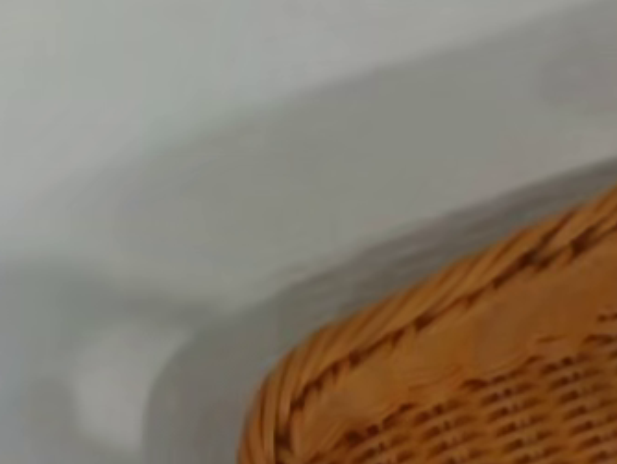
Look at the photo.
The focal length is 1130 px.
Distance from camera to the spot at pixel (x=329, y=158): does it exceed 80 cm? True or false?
false
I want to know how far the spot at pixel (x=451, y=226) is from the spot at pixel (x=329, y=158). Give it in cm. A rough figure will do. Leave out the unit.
5
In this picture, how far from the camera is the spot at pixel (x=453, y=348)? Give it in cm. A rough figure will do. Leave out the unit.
33
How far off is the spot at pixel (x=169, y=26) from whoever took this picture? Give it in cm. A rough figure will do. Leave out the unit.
36
